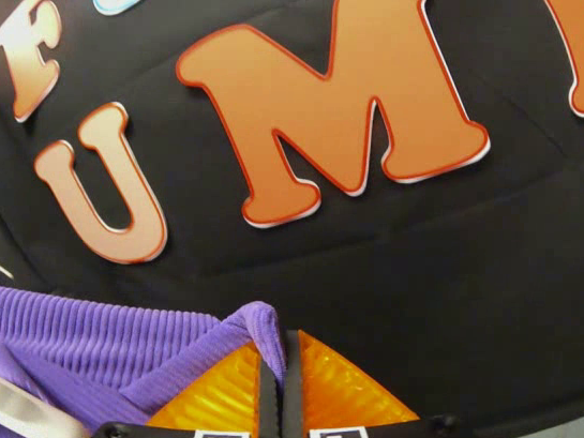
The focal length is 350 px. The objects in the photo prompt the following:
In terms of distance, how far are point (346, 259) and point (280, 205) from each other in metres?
0.143

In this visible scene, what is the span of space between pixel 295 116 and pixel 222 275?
0.336 meters

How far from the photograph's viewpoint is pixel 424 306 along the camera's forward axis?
1.772 feet

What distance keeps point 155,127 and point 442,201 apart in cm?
45.2

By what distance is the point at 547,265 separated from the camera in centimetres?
46.6

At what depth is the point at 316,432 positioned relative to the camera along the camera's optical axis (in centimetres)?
7.2

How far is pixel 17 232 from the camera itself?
0.701m

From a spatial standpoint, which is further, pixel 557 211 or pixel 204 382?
pixel 557 211

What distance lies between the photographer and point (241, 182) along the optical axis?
0.500 m

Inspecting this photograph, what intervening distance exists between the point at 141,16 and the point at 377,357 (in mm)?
824

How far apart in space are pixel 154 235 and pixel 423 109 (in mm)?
494

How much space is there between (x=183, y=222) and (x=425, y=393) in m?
0.670

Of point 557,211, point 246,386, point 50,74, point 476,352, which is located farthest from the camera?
point 476,352

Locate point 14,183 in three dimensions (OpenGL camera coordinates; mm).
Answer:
(-677, 80, -631)

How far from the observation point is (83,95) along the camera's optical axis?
49.3cm

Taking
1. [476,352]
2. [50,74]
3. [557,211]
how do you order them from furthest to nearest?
[476,352] > [50,74] > [557,211]

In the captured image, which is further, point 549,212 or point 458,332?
point 458,332

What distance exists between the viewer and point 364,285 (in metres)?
0.542

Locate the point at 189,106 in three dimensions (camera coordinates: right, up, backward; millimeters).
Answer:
(-152, 188, -466)

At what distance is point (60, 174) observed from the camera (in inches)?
22.61

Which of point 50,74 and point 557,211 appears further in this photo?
point 50,74

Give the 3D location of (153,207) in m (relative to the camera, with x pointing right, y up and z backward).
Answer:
(-0.235, 0.020, -0.549)

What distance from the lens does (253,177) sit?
48.7cm
